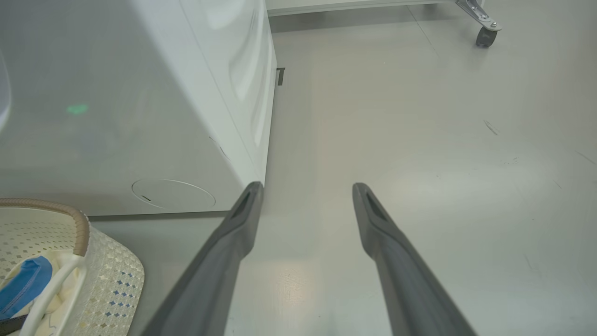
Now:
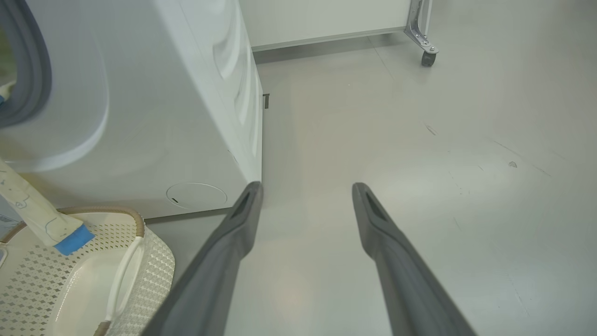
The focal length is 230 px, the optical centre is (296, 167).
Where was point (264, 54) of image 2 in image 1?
[281, 20]
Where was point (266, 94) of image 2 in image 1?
[280, 68]
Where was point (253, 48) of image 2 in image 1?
[270, 12]
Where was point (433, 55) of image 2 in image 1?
[494, 33]
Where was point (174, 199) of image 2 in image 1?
[145, 197]
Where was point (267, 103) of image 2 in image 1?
[281, 79]
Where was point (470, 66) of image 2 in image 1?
[537, 52]
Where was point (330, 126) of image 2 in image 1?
[358, 113]
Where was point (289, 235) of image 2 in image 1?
[296, 256]
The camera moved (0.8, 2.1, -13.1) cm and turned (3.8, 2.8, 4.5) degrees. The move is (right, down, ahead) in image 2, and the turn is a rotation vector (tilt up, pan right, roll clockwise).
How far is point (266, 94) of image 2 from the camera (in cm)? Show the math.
Same point in image 1: (280, 68)
Lens distortion: small
Corrected for the turn = (280, 68) rotated by (-3.8, -2.8, -4.5) degrees = (262, 87)
Shift in y = 87 − 94 = -7 px, too small to triangulate
Estimated depth ≈ 81.2 cm
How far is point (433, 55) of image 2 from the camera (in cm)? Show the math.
Same point in image 1: (494, 33)
Lens distortion: too large to triangulate
Estimated depth ≈ 78.3 cm
